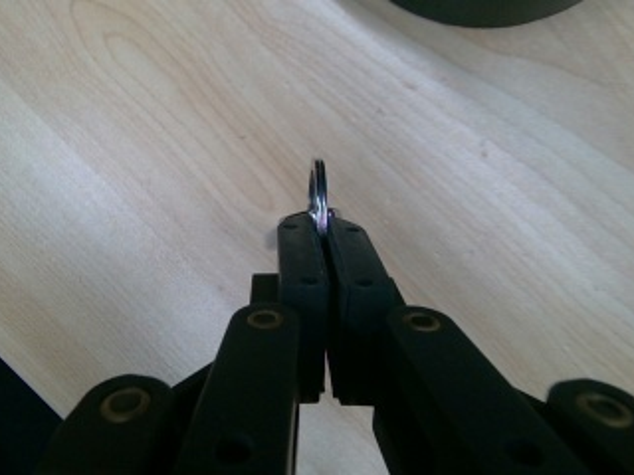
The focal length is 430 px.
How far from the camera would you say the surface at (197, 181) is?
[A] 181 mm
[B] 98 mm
A
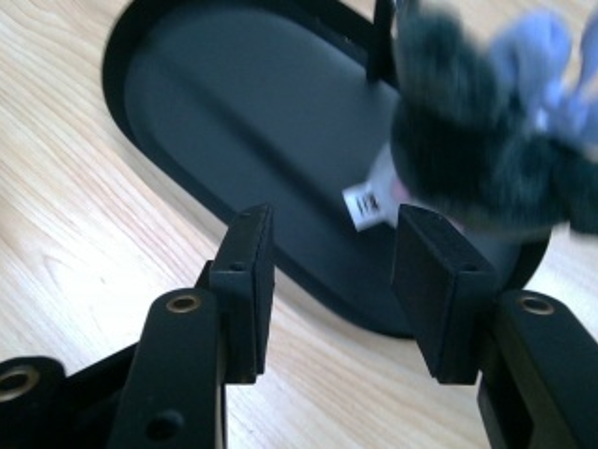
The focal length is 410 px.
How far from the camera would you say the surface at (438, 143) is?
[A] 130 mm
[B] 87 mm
A
